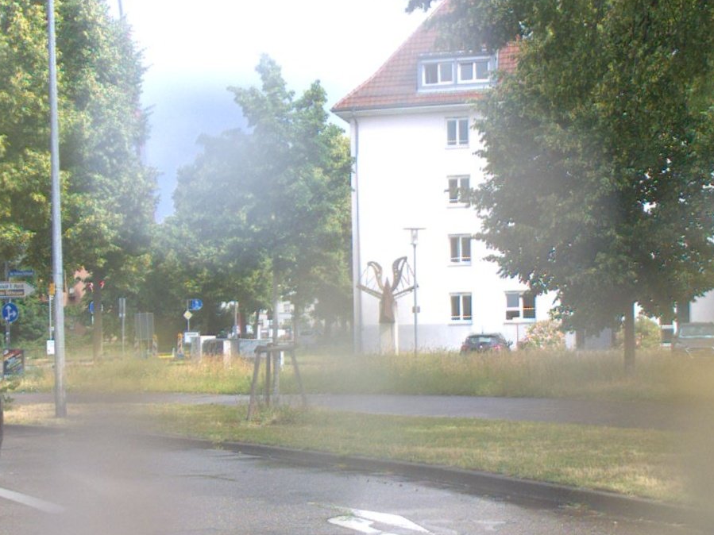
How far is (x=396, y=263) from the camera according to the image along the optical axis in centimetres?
5993

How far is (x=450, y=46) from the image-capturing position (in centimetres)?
1466

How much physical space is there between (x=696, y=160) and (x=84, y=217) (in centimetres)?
1218

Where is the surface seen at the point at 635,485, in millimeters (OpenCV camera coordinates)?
(2488, 1855, 11397)

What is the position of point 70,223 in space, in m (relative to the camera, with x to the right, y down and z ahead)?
(-6.40, -0.93, 28.62)

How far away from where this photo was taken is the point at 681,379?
24.5 meters

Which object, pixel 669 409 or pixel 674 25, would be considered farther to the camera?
pixel 669 409

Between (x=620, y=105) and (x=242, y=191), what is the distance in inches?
334

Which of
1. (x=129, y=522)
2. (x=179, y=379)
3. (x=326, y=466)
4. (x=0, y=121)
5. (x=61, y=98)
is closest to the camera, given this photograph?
(x=129, y=522)

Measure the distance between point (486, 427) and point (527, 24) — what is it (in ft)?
21.1

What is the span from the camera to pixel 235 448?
17.5 metres

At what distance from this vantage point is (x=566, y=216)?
25.0 metres

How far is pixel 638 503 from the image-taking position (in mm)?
10997

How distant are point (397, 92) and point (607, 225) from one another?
38.6 m

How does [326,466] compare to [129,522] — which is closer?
[129,522]

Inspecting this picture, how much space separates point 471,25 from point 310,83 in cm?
718

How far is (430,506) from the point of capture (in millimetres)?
11586

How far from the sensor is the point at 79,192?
93.4 feet

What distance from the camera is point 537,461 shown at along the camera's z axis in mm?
13549

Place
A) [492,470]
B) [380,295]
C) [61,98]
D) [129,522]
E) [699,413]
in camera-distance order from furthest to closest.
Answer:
[380,295]
[61,98]
[699,413]
[492,470]
[129,522]

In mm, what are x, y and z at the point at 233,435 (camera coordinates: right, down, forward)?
(-1736, 2268, 18045)

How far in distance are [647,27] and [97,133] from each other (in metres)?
14.3

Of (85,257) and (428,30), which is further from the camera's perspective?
(85,257)
